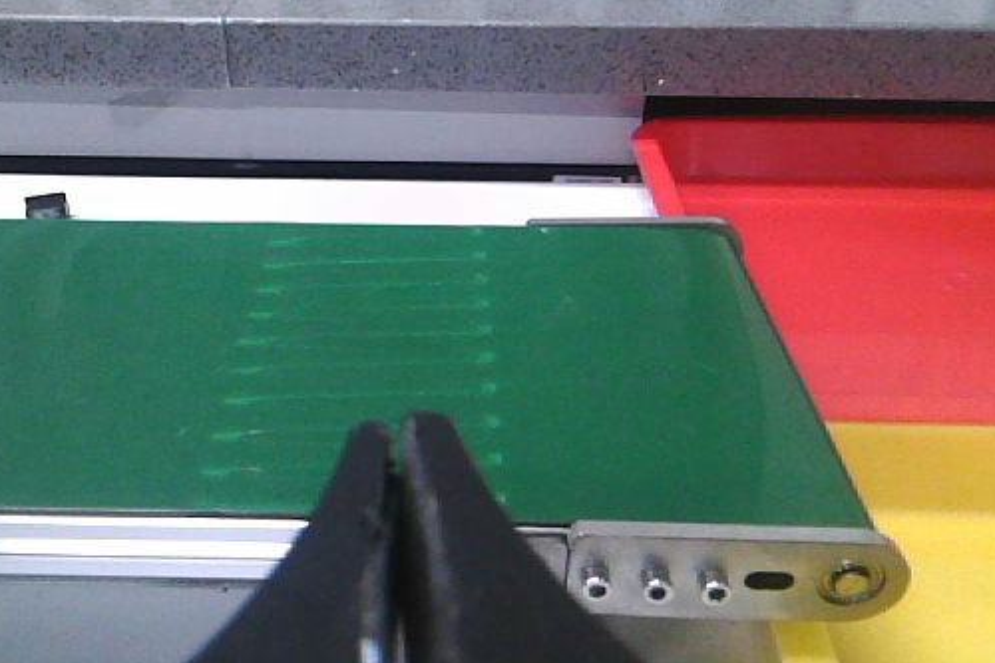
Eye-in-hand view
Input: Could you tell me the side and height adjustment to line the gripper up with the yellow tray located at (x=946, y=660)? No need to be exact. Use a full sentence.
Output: To point right at the yellow tray, I need to shift 15 cm right and 14 cm down.
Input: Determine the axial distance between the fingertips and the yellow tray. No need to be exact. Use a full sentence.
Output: For the fingertips to be even with the yellow tray, the arm must advance 12 cm.
